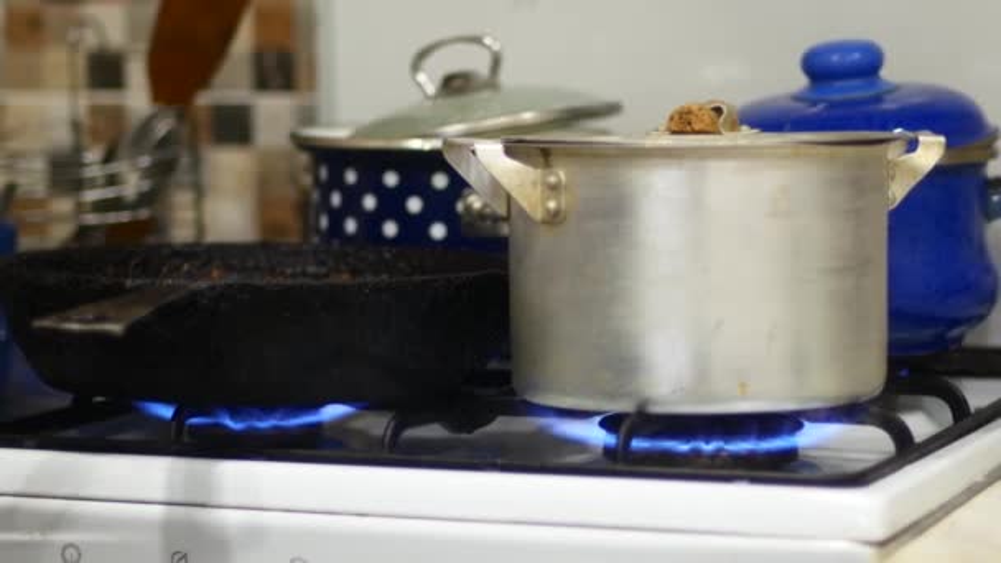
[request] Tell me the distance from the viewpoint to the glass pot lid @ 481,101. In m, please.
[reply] Looks like 1.954m.
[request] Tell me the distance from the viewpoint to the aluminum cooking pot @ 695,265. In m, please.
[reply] Looks like 1.538m.
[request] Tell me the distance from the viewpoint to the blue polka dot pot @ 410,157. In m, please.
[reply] Looks like 1.926m.
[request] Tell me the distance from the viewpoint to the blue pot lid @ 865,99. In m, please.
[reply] Looks like 1.816m.
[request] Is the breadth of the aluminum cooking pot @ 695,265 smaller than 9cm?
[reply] No.
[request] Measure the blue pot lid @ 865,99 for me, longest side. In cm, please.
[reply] Maybe 16.7cm.
